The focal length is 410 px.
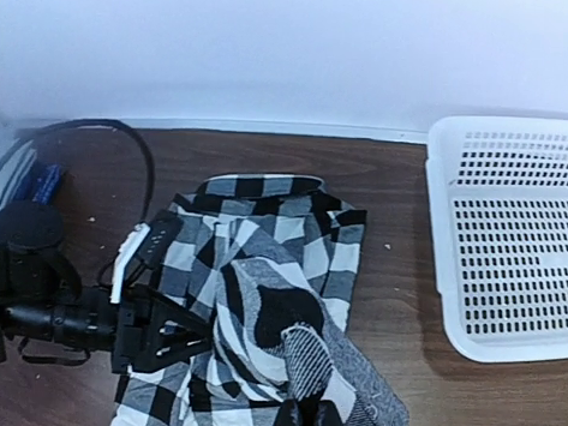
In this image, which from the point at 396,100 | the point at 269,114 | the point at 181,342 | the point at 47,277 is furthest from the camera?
the point at 269,114

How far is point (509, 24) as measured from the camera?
0.38 meters

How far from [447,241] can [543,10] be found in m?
0.29

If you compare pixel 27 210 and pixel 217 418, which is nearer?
pixel 27 210

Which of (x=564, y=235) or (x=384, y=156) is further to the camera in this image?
(x=384, y=156)

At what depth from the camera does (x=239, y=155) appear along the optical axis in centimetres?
57.2

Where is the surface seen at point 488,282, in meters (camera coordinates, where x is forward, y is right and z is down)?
(0.416, 0.229, 0.080)

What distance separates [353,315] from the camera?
0.43m

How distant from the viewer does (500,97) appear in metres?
0.47

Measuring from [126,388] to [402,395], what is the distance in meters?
0.30

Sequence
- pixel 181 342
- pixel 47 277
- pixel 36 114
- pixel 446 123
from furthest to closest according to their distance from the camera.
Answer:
1. pixel 36 114
2. pixel 446 123
3. pixel 181 342
4. pixel 47 277

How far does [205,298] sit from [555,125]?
1.475 feet

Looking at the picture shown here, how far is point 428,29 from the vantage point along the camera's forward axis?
0.42 metres

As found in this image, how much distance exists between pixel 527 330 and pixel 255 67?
1.550 ft

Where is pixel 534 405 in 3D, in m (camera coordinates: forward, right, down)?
(0.341, 0.263, 0.206)

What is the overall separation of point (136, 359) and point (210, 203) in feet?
0.79

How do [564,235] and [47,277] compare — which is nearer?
[47,277]

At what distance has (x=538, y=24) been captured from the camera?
0.37m

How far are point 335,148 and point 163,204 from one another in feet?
0.82

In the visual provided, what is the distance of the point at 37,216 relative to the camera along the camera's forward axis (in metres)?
0.28

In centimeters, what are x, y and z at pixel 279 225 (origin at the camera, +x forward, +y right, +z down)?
(48.9, -0.6, 1.4)

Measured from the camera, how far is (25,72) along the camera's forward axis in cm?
60.8

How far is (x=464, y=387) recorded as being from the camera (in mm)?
369
